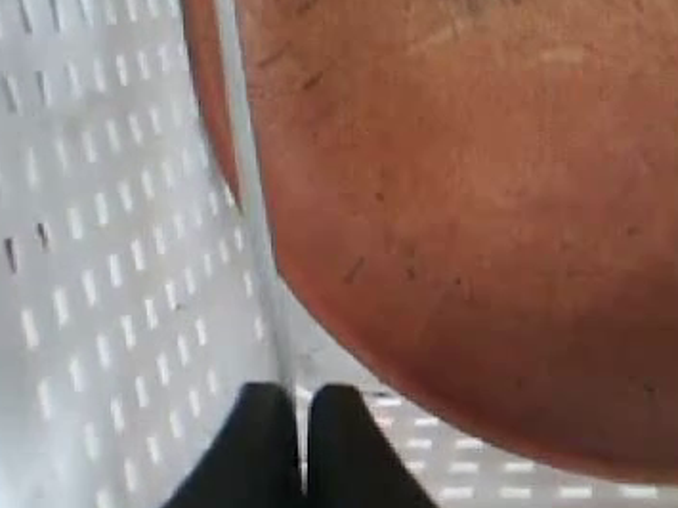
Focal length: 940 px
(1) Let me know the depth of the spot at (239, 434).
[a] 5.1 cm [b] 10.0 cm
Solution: b
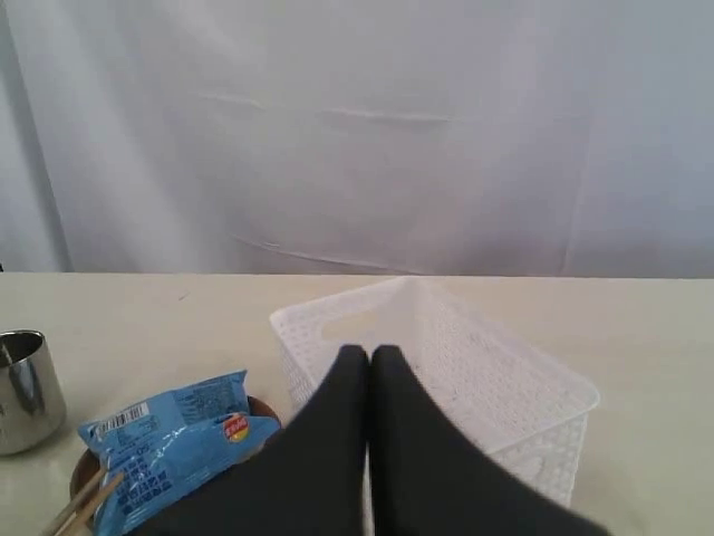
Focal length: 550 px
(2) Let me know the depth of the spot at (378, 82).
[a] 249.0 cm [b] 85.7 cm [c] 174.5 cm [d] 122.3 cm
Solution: b
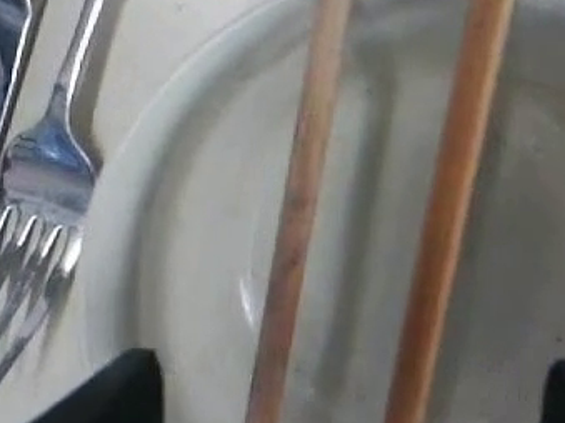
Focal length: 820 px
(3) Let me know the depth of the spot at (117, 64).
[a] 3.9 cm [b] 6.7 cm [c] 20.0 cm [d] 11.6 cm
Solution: c
